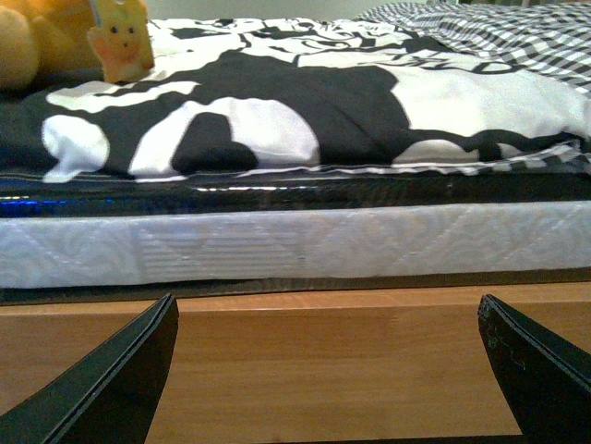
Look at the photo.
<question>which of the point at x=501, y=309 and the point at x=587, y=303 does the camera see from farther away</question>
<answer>The more distant is the point at x=587, y=303.</answer>
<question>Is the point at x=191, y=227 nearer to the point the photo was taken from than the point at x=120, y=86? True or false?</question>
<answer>True</answer>
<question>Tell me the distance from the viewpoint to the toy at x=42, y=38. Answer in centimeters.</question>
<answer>Roughly 29.3 cm.</answer>
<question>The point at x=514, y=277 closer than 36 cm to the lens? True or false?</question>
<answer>True</answer>
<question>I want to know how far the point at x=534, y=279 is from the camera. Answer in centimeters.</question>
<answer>Looks like 27.6 cm.</answer>
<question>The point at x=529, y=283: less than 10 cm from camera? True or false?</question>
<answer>False</answer>
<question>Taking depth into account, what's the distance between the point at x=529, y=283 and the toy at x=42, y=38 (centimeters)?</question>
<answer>Around 42.8 cm, point to point.</answer>
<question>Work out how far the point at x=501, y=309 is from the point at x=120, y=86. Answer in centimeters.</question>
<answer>About 31.5 cm apart.</answer>
